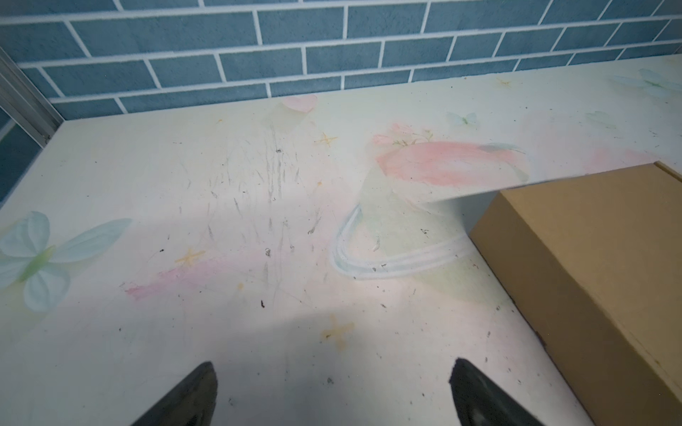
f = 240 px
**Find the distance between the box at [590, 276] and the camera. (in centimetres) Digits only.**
14.1

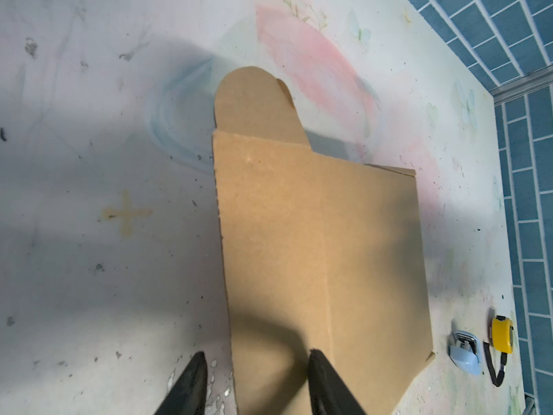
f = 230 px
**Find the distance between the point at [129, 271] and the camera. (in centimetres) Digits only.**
11.9

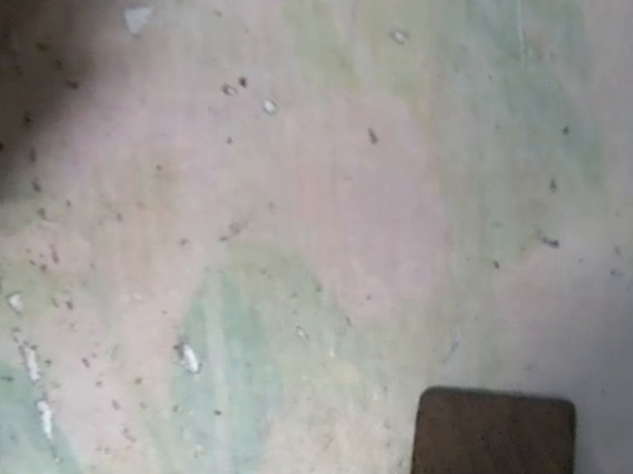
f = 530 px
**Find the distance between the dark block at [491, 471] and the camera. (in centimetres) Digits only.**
8.6

